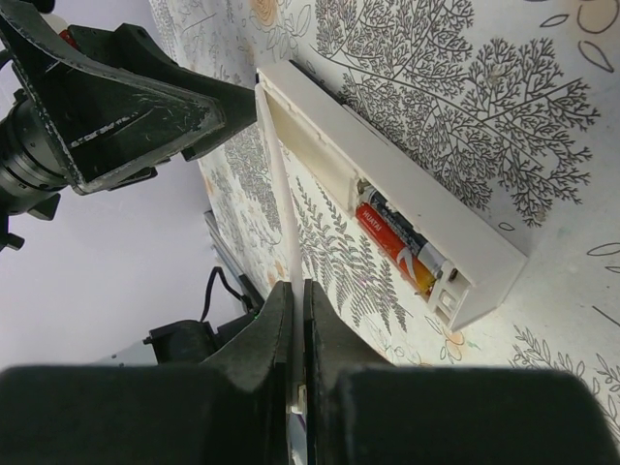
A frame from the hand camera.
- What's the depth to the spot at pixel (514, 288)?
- 13.7 cm
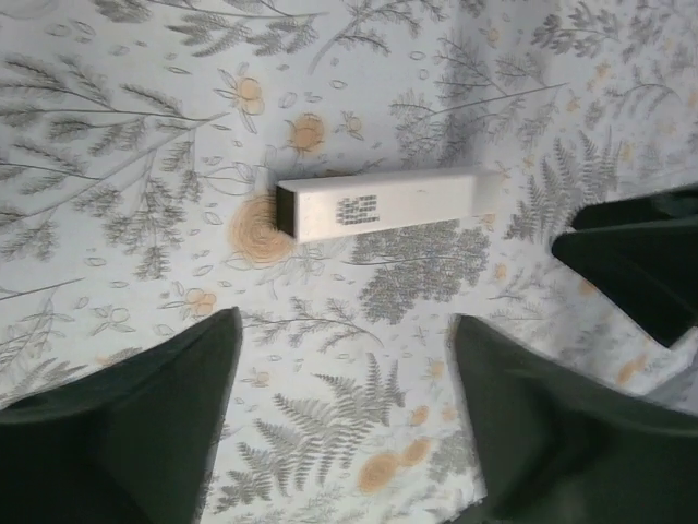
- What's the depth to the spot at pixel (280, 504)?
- 33.1 cm
